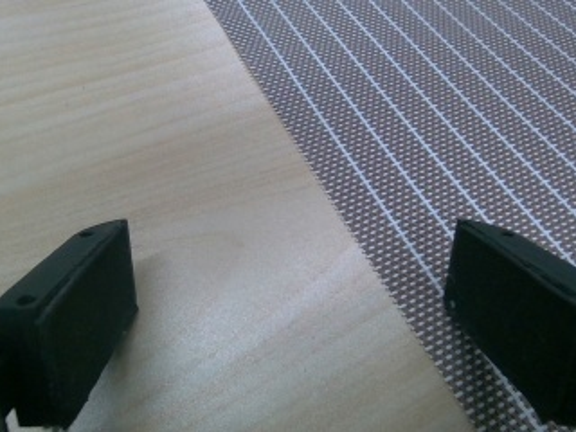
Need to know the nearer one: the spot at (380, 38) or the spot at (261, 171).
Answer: spot at (261, 171)
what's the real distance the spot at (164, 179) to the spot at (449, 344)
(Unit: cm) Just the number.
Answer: 9.1
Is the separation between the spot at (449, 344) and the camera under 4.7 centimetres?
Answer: no
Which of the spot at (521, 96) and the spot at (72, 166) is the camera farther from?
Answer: spot at (521, 96)
